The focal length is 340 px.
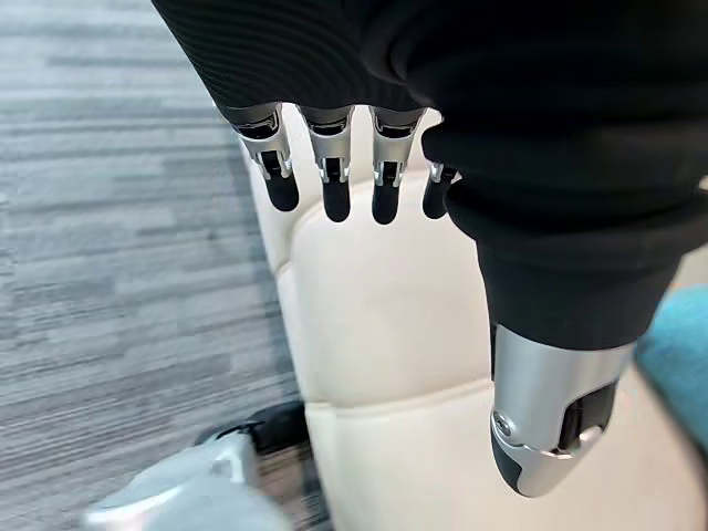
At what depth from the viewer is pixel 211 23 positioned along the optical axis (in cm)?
6.6

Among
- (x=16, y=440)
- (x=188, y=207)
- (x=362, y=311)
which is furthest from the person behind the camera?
(x=188, y=207)

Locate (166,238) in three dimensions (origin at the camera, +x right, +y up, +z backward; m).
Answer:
(-0.348, 0.083, -0.617)

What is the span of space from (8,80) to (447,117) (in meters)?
0.957

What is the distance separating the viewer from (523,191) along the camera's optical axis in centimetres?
5.3

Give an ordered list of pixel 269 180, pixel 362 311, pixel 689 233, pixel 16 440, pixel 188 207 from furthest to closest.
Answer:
pixel 188 207
pixel 16 440
pixel 362 311
pixel 269 180
pixel 689 233

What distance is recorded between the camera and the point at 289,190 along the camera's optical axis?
0.536ft

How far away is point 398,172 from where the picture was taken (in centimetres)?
16.7

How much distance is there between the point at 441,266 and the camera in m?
0.297

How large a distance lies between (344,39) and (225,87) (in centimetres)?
3.8

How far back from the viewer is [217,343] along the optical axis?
0.581 m

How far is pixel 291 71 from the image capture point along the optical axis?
0.078 m

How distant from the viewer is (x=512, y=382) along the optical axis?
6.6 centimetres

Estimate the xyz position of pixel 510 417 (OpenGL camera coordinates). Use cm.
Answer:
(2.9, -2.6, -6.9)

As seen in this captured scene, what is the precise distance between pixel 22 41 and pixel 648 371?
1.141 m

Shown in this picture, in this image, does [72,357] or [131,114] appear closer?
[72,357]

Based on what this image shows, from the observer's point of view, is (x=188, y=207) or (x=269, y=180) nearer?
(x=269, y=180)

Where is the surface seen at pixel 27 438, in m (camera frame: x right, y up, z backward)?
(-0.465, -0.213, -0.476)

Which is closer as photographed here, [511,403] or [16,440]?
[511,403]

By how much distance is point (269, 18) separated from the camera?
64 millimetres

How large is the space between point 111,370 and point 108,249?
0.202 meters

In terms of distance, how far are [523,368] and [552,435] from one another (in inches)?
0.55

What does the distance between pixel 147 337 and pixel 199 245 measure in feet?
0.592
